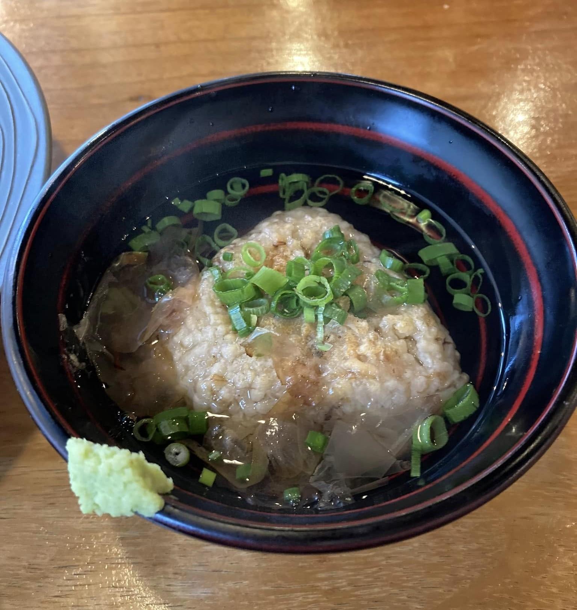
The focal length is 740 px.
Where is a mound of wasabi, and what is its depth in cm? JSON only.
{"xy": [115, 480], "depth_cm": 13.7}
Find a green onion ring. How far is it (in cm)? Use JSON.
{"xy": [234, 290], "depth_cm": 18.8}
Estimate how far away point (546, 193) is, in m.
0.174
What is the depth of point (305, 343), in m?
0.186
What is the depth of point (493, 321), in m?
0.195
